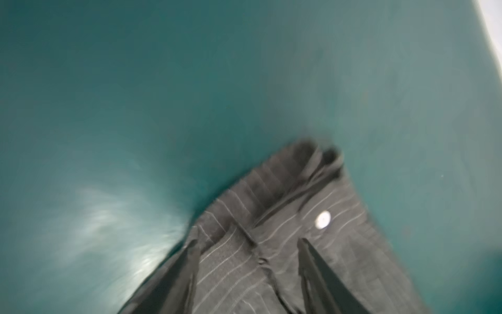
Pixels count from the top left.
> need to line the fingers up with the white button, which way, left or right?
Right!
> how far is the hand from the cloth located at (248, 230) at the finger tips
Around 0.047 metres, I'd say.
> How far off is the white button from whoever took this picture?
Looks like 0.146 metres.
